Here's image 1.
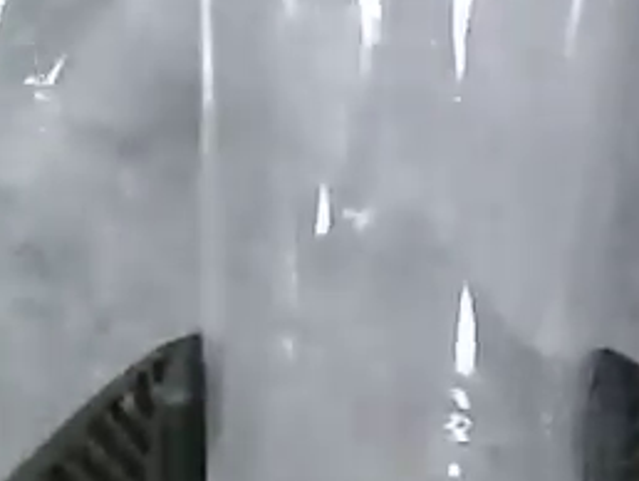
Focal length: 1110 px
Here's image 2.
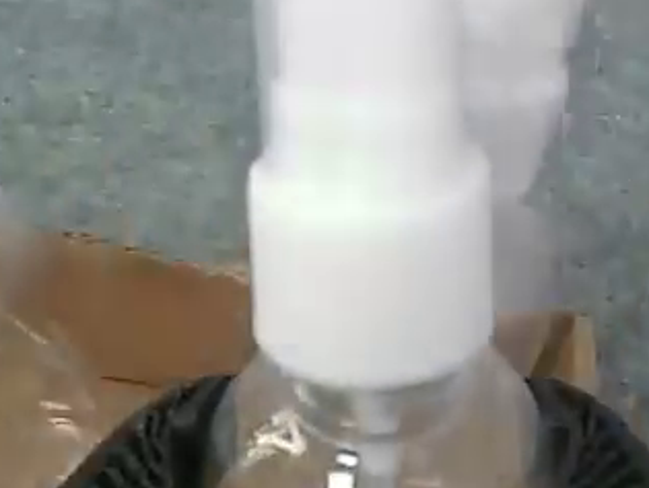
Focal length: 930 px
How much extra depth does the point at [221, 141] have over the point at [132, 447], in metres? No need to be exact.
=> 0.26 meters
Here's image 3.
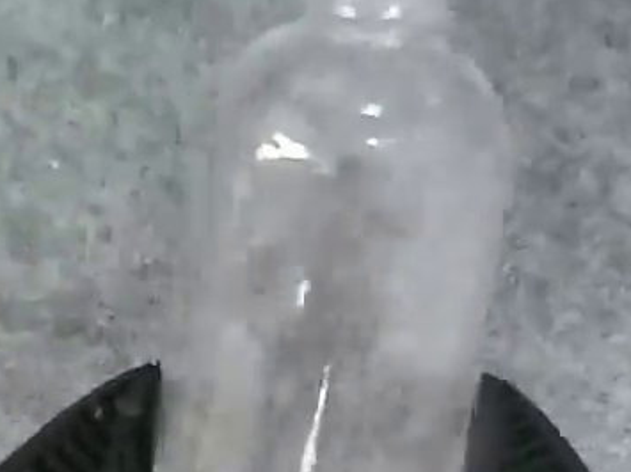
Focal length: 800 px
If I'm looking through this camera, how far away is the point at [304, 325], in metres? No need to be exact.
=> 0.13 meters
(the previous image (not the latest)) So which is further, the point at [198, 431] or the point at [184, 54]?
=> the point at [184, 54]
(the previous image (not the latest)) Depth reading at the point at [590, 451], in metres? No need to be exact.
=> 0.11 meters
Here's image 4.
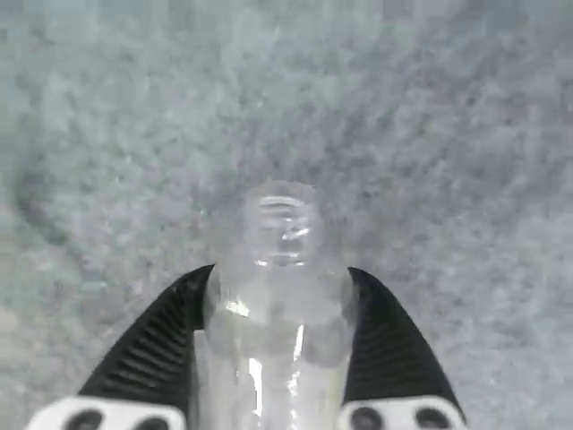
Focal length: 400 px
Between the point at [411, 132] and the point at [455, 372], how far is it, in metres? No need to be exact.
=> 0.10 meters
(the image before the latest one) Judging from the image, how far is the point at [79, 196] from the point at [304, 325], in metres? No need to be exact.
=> 0.04 meters
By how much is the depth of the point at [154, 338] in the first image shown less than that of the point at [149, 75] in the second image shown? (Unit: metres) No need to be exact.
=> 0.19 meters
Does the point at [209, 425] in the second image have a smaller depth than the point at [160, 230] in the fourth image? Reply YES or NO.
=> YES
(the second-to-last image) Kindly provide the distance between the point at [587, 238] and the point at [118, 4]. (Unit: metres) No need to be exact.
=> 0.09 meters
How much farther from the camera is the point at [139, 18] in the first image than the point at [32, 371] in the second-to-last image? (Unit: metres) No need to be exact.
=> 0.06 meters
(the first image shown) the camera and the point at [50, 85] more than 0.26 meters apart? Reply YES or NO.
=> NO
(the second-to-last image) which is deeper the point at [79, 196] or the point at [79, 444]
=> the point at [79, 196]
